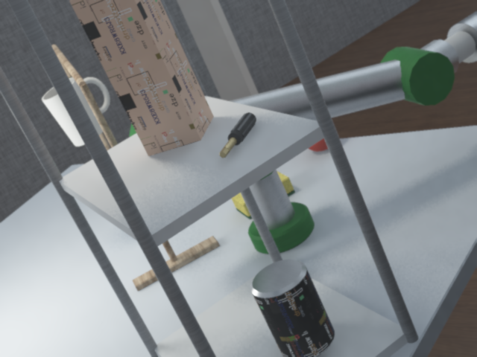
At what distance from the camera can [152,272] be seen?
140.2 cm

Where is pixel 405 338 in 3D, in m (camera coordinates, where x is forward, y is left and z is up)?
(0.992, -0.202, -0.194)

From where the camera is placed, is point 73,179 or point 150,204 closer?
point 150,204

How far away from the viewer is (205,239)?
1429 mm

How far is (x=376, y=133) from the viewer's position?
3.40m

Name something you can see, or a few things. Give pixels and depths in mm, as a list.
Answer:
- can [293,309]: 984 mm

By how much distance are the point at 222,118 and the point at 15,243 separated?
949mm

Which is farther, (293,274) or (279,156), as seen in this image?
(293,274)

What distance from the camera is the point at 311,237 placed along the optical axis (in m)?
1.31

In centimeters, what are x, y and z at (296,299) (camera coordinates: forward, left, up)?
(98.1, -6.9, -14.5)

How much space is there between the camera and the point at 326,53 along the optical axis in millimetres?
4510

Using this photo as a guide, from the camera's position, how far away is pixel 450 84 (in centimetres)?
124.7

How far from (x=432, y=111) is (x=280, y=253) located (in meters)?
2.21

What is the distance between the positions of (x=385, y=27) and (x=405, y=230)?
3.53 metres

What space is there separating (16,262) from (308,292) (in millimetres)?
916

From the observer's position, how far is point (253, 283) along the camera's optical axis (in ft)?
3.32

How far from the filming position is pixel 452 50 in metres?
1.28

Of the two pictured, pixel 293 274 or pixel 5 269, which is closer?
pixel 293 274
